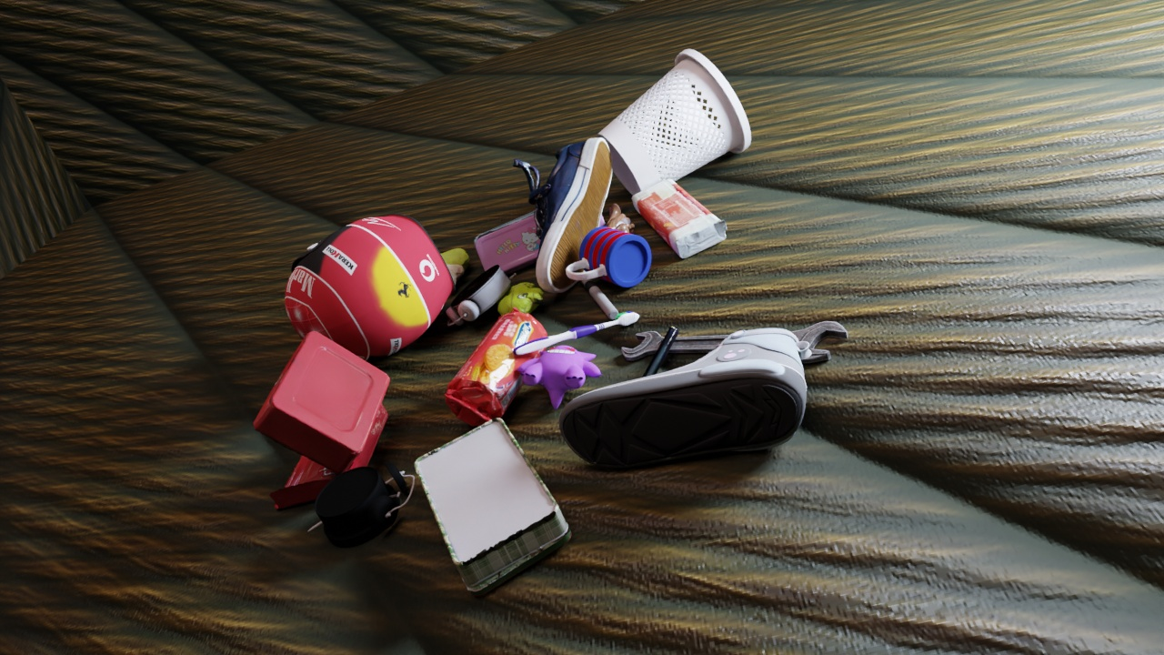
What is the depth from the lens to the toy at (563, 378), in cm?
101.1
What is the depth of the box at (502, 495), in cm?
86.5
